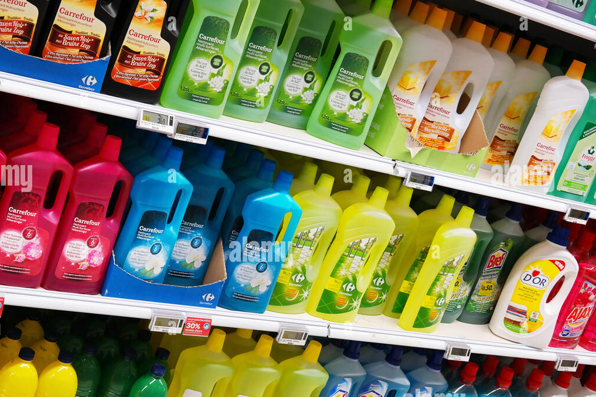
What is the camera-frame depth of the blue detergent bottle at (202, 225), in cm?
207.8
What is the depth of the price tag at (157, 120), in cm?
181.5
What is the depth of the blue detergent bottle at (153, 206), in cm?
194.7
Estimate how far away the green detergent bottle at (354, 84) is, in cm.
210.4
